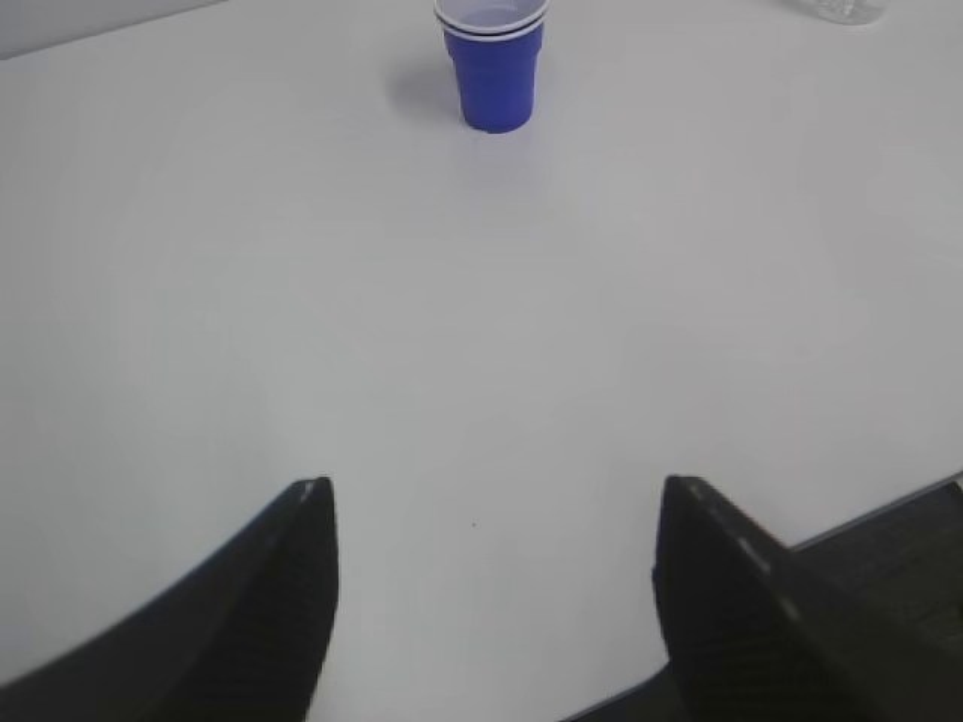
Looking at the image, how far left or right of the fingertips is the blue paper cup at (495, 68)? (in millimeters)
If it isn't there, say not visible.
4 mm right.
